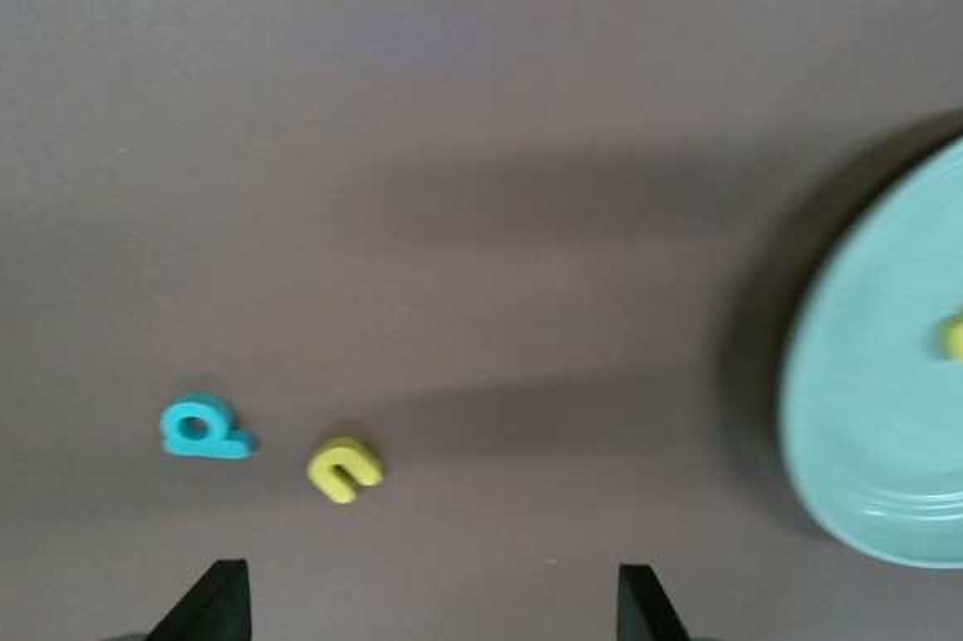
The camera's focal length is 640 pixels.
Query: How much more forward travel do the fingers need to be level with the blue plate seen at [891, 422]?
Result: 10.8 cm
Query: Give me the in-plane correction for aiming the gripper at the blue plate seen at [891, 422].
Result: right 18.7 cm, up 1.5 cm
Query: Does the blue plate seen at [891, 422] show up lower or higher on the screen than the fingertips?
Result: higher
